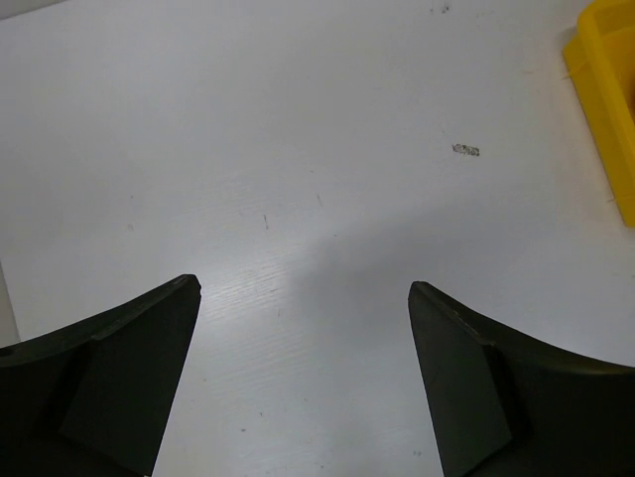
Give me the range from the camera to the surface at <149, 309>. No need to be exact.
Around 0.11 meters.

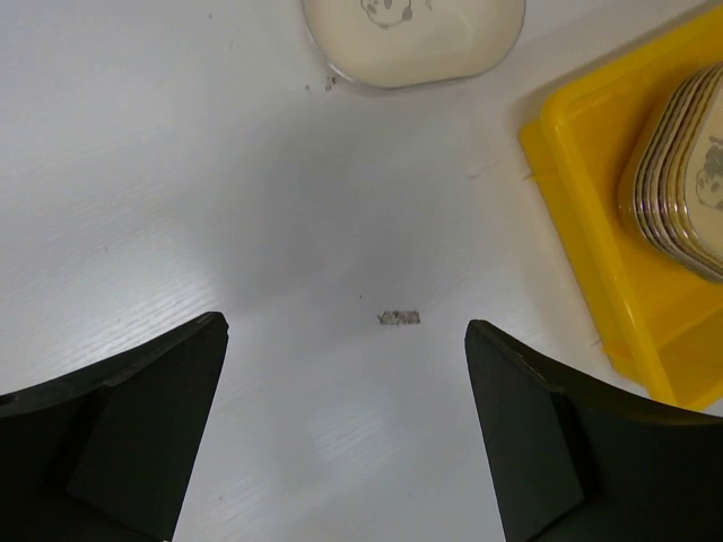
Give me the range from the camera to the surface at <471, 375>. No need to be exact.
Around 0.14 meters.

